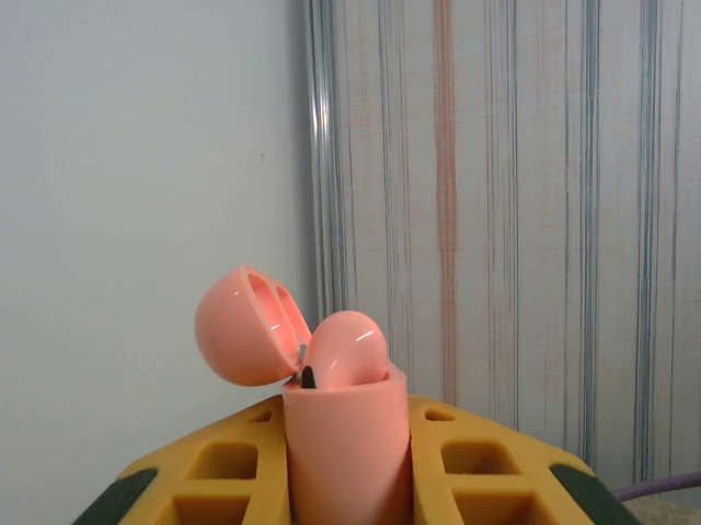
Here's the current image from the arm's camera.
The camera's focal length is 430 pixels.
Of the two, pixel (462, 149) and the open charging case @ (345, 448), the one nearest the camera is the open charging case @ (345, 448).
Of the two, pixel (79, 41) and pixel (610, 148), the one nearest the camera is pixel (79, 41).
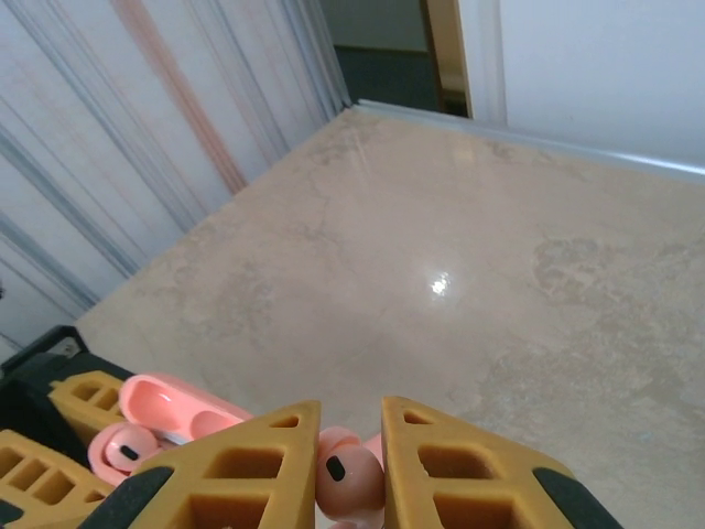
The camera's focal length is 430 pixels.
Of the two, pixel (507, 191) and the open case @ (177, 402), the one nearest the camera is the open case @ (177, 402).
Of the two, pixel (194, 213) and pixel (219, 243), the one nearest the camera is pixel (219, 243).
